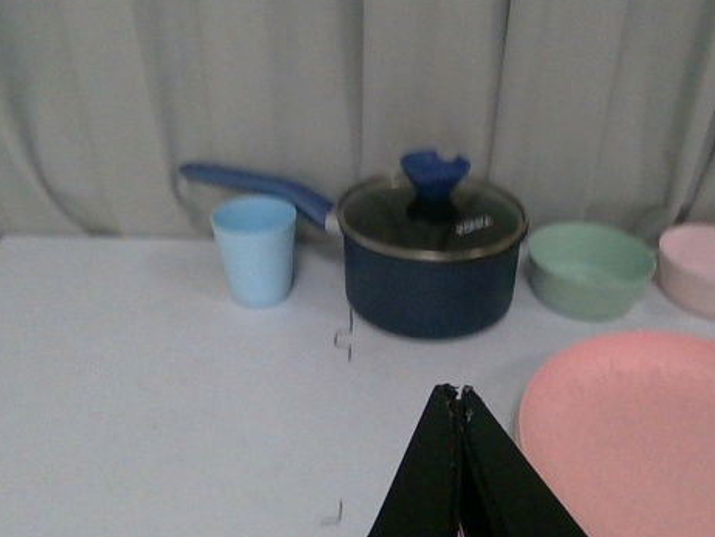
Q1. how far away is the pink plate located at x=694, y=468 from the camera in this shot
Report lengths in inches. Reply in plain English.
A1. In this image, the depth of the pink plate located at x=694, y=468 is roughly 15.9 in.

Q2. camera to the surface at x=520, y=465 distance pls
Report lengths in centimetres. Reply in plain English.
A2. The distance from the camera to the surface at x=520, y=465 is 7.9 cm.

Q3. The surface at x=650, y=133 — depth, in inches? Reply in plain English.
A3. In this image, the depth of the surface at x=650, y=133 is roughly 22.9 in.

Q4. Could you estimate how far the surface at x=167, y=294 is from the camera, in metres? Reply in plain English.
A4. In this image, the depth of the surface at x=167, y=294 is roughly 0.600 m.

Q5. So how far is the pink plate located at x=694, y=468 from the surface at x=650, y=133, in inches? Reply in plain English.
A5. Taking depth into account, the pink plate located at x=694, y=468 and the surface at x=650, y=133 are 12.8 in apart.

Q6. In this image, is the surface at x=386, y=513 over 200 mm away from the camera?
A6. No.

